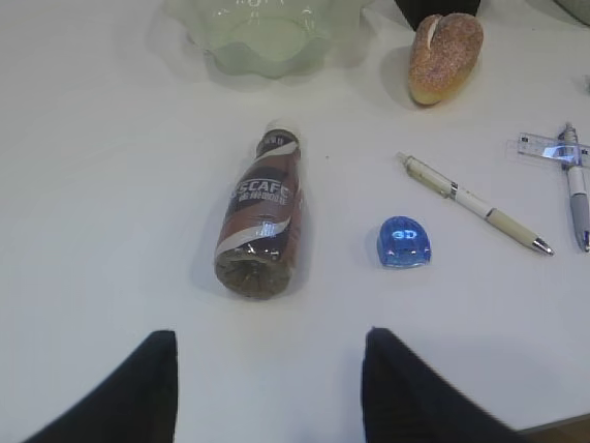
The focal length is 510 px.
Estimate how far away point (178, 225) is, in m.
0.42
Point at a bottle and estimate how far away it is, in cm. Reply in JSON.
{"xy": [260, 233], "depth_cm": 33.4}
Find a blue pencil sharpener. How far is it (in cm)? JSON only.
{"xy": [402, 243], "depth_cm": 38.1}
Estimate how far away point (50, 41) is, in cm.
58.0
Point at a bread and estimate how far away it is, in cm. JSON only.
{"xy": [448, 41], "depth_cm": 46.6}
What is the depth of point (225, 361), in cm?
34.5
